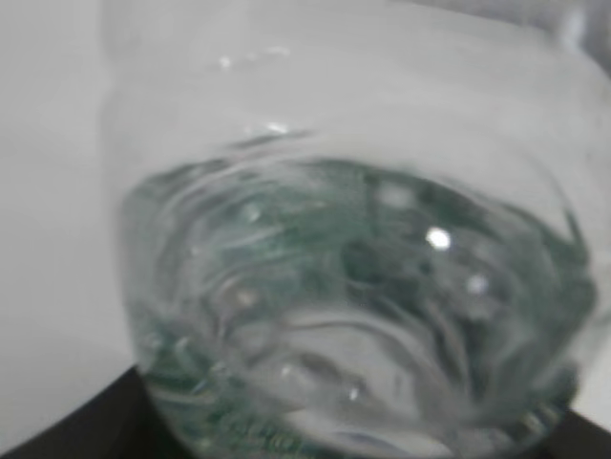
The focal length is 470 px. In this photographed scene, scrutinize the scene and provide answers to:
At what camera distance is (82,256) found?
0.586 feet

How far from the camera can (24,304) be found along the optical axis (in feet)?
0.515

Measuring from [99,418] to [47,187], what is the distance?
0.532 ft

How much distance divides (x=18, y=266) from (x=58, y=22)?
0.275m

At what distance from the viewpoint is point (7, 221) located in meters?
0.187

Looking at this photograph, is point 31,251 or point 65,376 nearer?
point 65,376

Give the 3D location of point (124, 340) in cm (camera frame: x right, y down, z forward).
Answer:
(-5.8, 4.1, 15.3)

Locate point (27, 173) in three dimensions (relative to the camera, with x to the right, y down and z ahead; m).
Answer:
(-0.125, -0.018, 0.212)

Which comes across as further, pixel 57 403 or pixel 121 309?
pixel 121 309

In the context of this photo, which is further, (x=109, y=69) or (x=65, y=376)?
(x=109, y=69)

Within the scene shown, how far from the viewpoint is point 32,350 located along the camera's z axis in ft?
0.474

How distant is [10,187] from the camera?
20.3cm

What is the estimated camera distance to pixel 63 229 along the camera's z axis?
0.618 ft

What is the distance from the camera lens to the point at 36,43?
330 millimetres

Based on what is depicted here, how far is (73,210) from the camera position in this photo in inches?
7.80

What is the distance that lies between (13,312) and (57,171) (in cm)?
8.4

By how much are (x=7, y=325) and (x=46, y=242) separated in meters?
0.040
